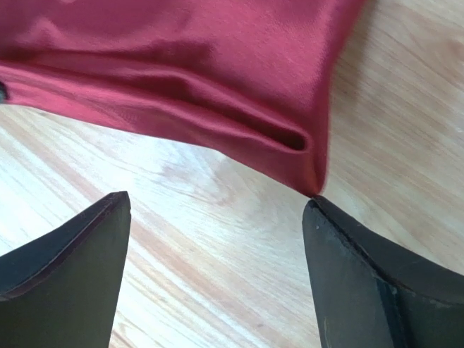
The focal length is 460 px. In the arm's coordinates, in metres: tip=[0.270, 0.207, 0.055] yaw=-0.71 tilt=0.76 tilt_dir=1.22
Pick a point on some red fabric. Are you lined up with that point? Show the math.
Red fabric: pixel (156, 14)
Spot straight below the gripper: (245, 178)
Gap right in the picture ≈ -0.035 m
Gap up in the picture ≈ 0.066 m
Picture right, in the arm's axes = (cos(yaw), sin(yaw)) = (cos(-0.71), sin(-0.71)) = (0.758, -0.652)
Picture up, in the arm's axes = (-sin(yaw), cos(yaw)) = (0.652, 0.758)
Move = gap right · picture right + gap up · picture up = -0.035 · (0.758, -0.652) + 0.066 · (0.652, 0.758) = (0.017, 0.073) m
New position = tip + move = (0.270, 0.207) + (0.017, 0.073) = (0.287, 0.280) m
Length of the move = √(0.017² + 0.073²) = 0.075 m
Lined up (within 0.02 m)? 0.075 ≥ 0.02, so no
